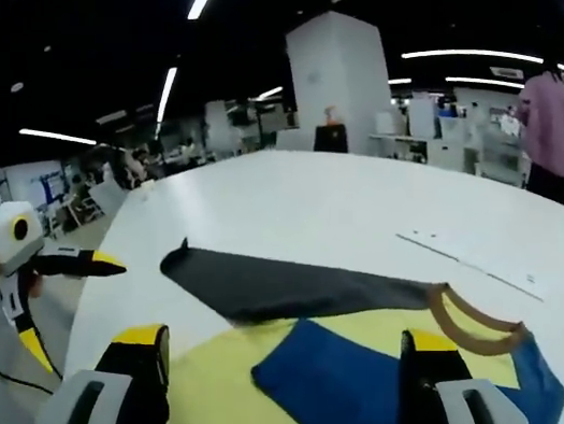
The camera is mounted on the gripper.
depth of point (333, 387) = 14.2 centimetres
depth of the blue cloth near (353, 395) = 13.1 centimetres
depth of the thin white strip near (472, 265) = 24.2 centimetres
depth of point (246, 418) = 12.5 centimetres
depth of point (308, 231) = 42.1 centimetres
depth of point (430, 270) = 25.9 centimetres
